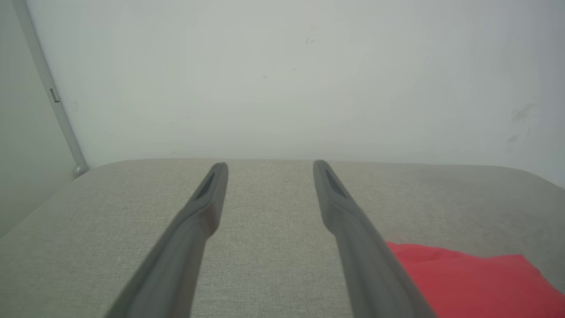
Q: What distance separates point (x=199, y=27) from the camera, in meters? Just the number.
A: 0.506
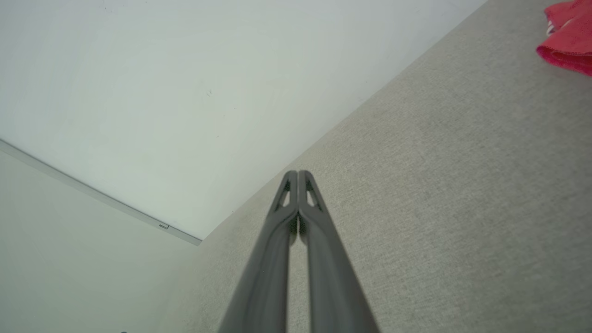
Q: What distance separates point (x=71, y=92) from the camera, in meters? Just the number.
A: 0.656
